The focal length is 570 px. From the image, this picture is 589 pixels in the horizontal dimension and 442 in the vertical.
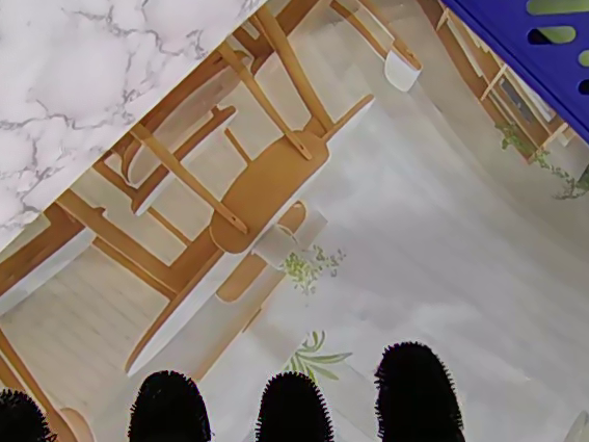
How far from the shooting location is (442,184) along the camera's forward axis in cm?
71.4

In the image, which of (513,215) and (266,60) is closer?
(266,60)

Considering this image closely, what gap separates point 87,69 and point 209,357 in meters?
0.313

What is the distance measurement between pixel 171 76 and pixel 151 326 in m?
0.235

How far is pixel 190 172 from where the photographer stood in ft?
1.952

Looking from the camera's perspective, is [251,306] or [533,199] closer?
[251,306]

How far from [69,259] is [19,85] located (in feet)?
0.920

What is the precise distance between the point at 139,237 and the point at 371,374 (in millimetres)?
274

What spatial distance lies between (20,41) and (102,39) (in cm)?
6.6

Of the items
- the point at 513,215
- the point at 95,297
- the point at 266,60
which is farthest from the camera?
the point at 513,215

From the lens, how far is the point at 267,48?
0.624 m

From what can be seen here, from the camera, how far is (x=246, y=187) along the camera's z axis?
2.025ft

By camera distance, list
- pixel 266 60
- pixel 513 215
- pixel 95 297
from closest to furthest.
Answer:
pixel 95 297 → pixel 266 60 → pixel 513 215

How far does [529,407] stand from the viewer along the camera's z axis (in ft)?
2.008

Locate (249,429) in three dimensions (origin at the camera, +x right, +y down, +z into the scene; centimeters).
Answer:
(-4.3, 20.1, 53.1)

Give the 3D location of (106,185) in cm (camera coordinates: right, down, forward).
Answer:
(-18.1, -3.2, 55.7)

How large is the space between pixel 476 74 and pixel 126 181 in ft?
1.571

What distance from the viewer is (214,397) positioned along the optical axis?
53.3 cm

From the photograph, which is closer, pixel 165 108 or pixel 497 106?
pixel 165 108

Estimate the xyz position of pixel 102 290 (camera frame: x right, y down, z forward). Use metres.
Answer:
(-0.181, 0.067, 0.534)

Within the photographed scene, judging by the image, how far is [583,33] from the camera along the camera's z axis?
361 millimetres

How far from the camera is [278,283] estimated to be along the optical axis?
0.599 m

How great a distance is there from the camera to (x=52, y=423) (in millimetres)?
481
